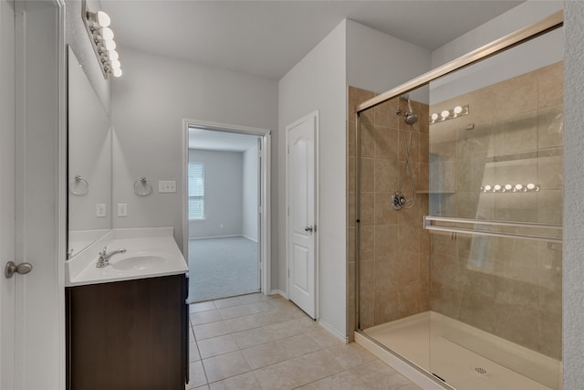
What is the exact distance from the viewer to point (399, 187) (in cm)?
252

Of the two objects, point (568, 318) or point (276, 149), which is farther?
point (276, 149)

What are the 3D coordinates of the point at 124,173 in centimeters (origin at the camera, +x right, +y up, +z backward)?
(-161, 20, -261)

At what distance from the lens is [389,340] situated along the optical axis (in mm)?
2219

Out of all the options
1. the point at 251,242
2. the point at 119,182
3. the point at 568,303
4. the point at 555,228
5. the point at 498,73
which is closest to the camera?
the point at 568,303

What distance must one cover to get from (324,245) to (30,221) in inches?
78.6

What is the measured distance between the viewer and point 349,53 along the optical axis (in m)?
2.28

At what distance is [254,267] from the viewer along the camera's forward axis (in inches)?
179

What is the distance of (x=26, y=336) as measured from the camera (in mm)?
1098

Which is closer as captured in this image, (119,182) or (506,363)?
(506,363)

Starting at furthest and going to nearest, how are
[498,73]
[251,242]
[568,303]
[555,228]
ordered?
[251,242] > [498,73] > [555,228] > [568,303]

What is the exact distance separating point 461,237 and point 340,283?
3.57 ft

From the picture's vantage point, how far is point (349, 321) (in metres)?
2.25

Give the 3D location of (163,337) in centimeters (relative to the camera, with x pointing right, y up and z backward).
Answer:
(-69, -77, -147)

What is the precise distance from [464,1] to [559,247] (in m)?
1.87

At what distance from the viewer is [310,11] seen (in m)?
2.15

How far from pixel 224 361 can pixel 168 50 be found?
2814 millimetres

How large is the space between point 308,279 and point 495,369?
1520mm

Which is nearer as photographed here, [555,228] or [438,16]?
[555,228]

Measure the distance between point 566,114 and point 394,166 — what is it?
192 cm

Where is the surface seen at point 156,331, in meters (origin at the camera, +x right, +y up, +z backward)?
(-0.72, -0.73, -1.46)

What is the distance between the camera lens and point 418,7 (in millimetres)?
2137

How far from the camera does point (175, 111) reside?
2.83 metres
